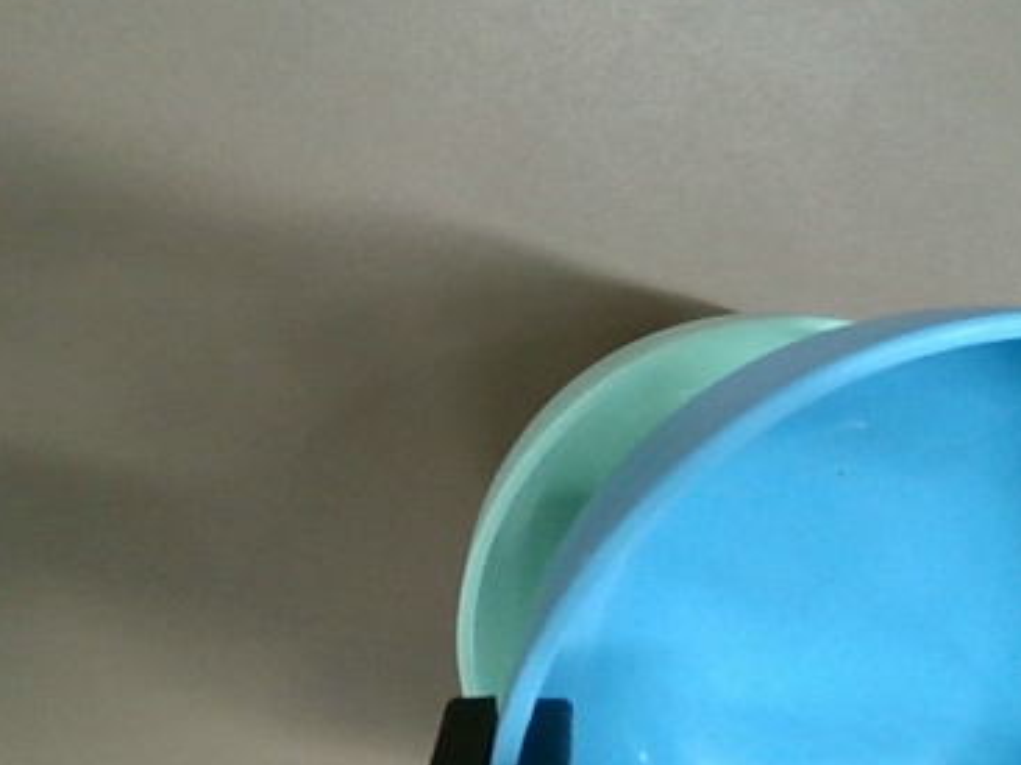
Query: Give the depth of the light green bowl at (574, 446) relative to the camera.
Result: about 20.5 centimetres
